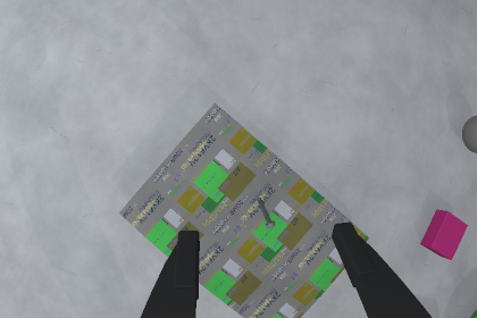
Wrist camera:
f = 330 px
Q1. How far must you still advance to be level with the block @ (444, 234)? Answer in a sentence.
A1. The forward offset of the block @ (444, 234) from the gripper's fingertips along the tool axis is 7.6 cm.

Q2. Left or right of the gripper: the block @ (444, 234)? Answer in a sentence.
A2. The lateral correction needed for the block @ (444, 234) is to the right.

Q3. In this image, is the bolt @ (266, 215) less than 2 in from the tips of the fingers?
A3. No

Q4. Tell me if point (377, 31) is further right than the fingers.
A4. Yes

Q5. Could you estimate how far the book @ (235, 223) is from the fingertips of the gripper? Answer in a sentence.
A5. The straight-line distance between the gripper tips and the book @ (235, 223) is 11.2 cm.

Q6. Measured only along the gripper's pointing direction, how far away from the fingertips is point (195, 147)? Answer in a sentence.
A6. For the fingertips to be even with point (195, 147), the arm must advance 12.1 cm.

